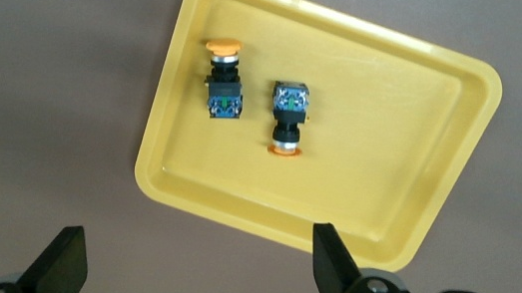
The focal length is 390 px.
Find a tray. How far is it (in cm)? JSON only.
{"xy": [373, 139], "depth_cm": 43.1}
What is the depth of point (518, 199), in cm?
43.2
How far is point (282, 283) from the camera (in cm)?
48.7
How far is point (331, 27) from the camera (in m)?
0.39
